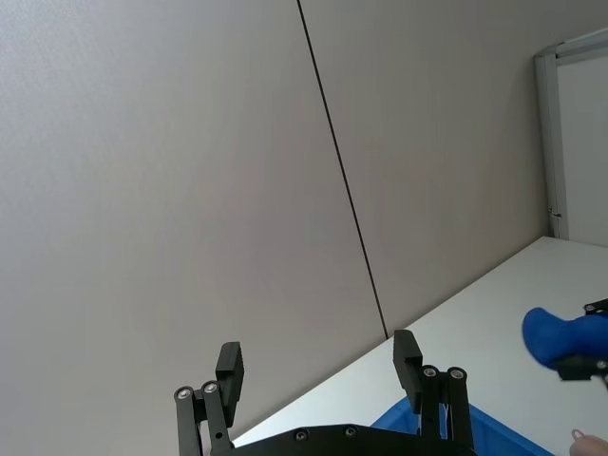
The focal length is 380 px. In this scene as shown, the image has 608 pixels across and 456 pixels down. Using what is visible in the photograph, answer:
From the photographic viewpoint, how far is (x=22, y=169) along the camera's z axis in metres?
0.358

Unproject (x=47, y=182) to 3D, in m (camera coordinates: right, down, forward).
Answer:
(-0.257, -0.040, 0.369)

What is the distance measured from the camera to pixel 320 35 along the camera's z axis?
1.588 ft

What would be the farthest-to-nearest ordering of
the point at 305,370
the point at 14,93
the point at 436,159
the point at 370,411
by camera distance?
1. the point at 436,159
2. the point at 305,370
3. the point at 370,411
4. the point at 14,93

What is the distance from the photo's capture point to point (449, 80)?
59.2 cm

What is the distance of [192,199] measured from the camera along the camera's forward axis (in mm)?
439

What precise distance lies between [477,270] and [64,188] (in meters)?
0.662

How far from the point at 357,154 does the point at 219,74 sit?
8.51 inches

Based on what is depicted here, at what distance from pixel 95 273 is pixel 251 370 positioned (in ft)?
0.771

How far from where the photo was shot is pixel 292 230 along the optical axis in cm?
50.5

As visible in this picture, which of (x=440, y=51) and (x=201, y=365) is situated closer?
(x=201, y=365)

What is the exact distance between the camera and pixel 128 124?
1.301 feet

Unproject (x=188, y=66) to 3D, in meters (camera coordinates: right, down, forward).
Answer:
(-0.131, -0.174, 0.417)

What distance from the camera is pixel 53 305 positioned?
38.5 centimetres

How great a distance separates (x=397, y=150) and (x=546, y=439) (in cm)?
39.7

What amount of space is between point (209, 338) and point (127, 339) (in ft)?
0.312

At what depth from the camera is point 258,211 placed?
47.9 cm

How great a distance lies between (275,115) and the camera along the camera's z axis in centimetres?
47.3

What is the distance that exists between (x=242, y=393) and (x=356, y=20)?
527 mm

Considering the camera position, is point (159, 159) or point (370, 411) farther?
point (370, 411)

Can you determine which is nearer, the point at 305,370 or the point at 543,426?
the point at 543,426

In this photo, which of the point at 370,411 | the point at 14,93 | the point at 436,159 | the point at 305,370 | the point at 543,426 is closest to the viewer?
the point at 14,93

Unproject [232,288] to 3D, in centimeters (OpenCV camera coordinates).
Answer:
(-9.3, 8.3, 47.7)
